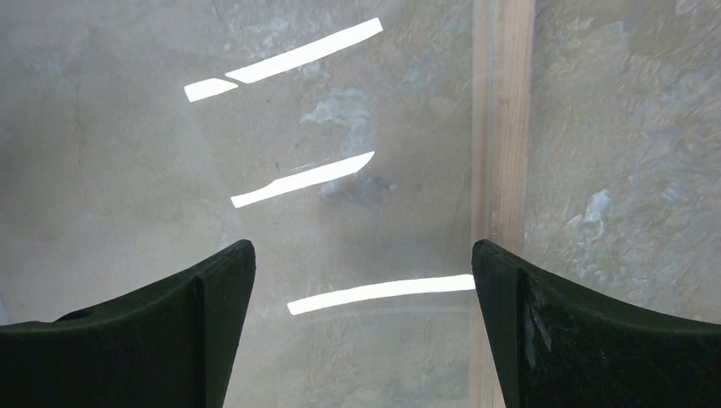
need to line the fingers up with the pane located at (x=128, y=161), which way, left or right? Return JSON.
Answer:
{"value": "left"}
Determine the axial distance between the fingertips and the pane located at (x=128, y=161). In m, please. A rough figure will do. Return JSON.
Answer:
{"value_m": 0.06}
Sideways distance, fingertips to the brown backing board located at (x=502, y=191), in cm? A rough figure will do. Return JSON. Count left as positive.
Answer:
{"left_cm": -6}
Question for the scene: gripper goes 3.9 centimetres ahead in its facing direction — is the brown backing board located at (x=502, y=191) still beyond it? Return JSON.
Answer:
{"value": false}
